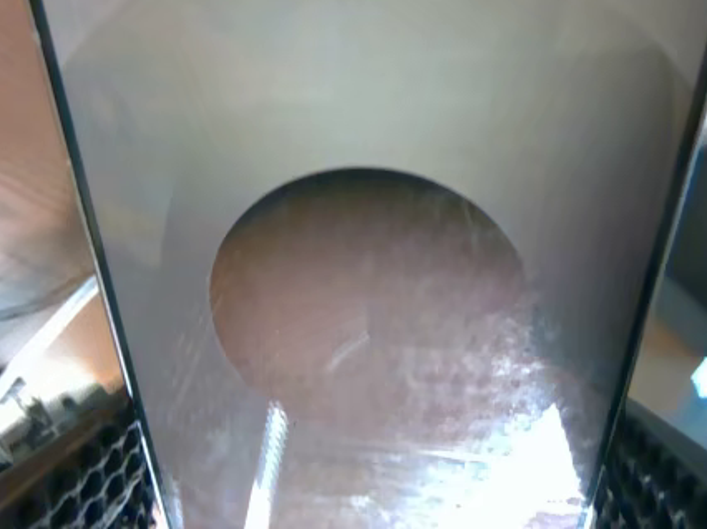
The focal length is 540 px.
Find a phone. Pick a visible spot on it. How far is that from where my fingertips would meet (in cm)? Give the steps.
Where the fingertips would meet: at (384, 421), depth ≈ 9.5 cm
Phone: at (379, 113), depth ≈ 6.6 cm
Ahead = object depth - fingertip depth = 6.6 - 9.5 = -2.9 cm
Right of the fingertips ≈ 0.0 cm
Down from the fingertips ≈ -4.8 cm
Straight-line distance = sqrt(ahead^2 + right^2 + down^2) = sqrt((-2.9)^2 + 0.0^2 + (-4.8)^2) = 5.6 cm
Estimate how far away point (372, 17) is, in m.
0.062
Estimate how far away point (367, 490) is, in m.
0.092
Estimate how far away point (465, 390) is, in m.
0.083
